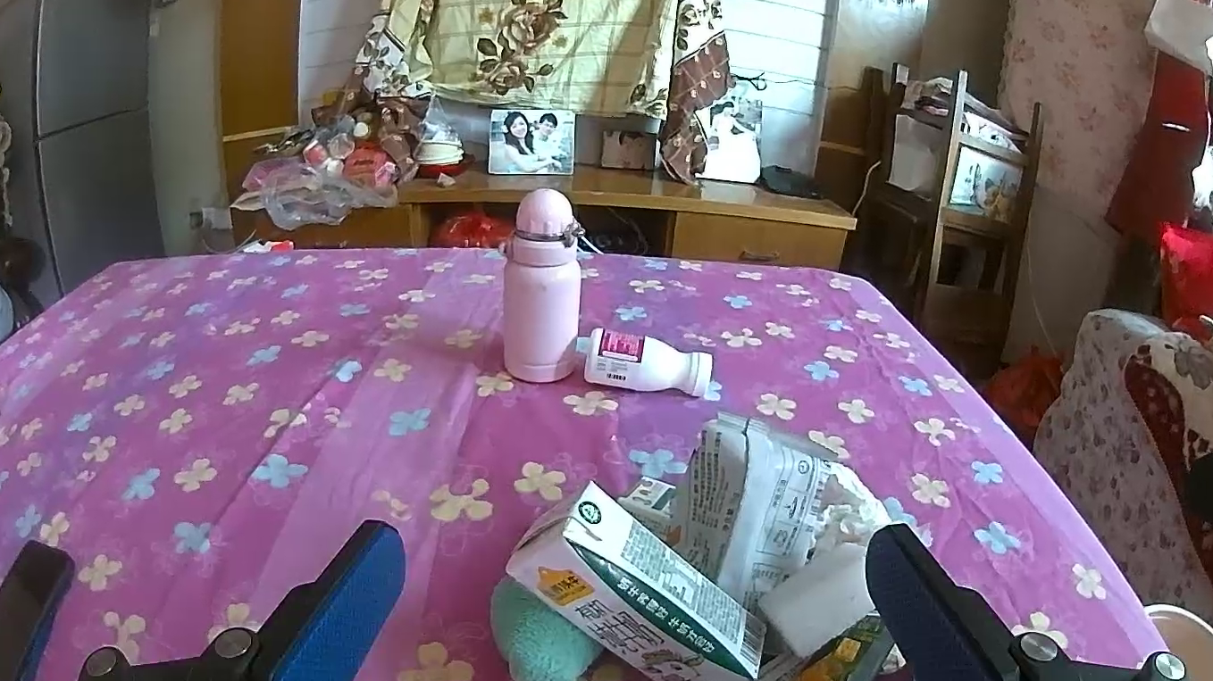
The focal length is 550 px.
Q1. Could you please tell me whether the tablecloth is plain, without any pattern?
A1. No, it isn't plain.

Q2. Which has more distance from the camera: the small bottle at pixel (648, 364) or the object at pixel (545, 644)?
A2. the small bottle

Q3. Distance between the small bottle at pixel (648, 364) and the object at pixel (545, 644) please
A3. about 286 mm

Q4. Between the object at pixel (644, 591) and the upright flask at pixel (540, 297), which is at greater depth?
A4. the upright flask

Q5. the small bottle at pixel (648, 364), width
A5. about 48 mm

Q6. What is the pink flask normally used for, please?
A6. It is normally used for holding and carrying drinks.

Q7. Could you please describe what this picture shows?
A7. A robot gripper's view of a room shows a table with a flowered purple-pink cover, holding a pink flask, a white bottle on its side and a pile of cartons and wrappers, with a wooden cabinet and framed photos behind.

